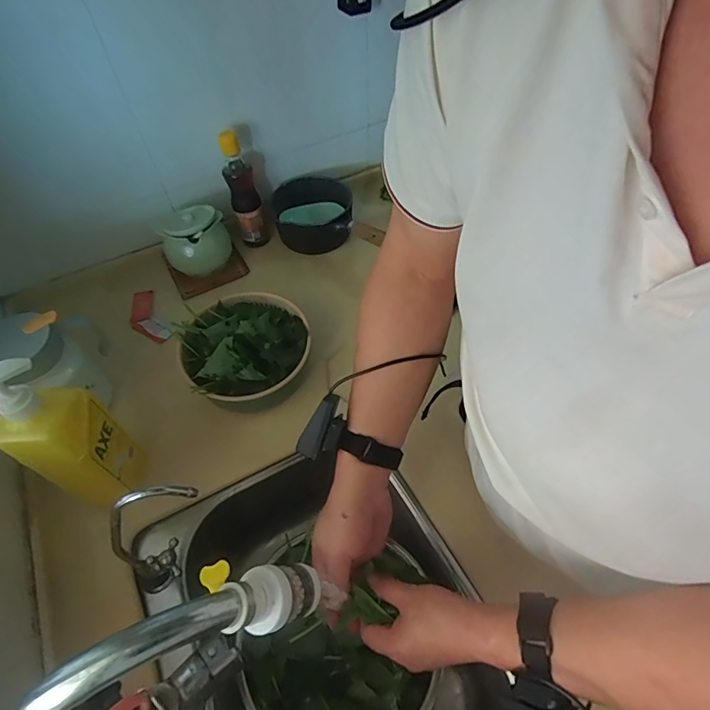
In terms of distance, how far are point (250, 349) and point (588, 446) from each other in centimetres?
46.9

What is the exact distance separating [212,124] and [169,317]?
1.426 ft

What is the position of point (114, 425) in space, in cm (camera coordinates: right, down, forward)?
(-30.6, 9.0, 55.6)

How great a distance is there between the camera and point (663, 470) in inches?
10.09

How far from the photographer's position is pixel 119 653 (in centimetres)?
25.0

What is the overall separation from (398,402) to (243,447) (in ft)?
1.004

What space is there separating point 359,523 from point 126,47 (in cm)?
70.9

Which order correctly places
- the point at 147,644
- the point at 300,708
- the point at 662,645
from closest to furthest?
the point at 147,644, the point at 662,645, the point at 300,708

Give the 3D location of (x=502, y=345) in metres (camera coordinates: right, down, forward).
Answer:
(0.111, -0.007, 0.327)

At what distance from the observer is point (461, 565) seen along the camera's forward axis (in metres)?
0.550

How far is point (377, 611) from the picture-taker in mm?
462

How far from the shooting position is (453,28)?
24.2 cm

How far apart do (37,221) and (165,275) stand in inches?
9.27

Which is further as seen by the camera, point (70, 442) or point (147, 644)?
point (70, 442)

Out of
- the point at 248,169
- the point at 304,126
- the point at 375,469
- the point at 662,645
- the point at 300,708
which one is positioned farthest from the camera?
the point at 304,126

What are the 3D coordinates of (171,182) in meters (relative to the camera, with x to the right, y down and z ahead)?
(-0.377, -0.353, 0.897)

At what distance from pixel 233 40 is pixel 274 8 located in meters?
0.096

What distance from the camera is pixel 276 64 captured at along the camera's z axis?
0.848 metres

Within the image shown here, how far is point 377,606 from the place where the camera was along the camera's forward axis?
0.465 m

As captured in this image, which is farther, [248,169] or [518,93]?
[248,169]

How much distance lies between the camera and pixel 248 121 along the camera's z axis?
810 mm

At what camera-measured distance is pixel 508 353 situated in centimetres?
32.7

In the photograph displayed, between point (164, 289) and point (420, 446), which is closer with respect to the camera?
point (420, 446)
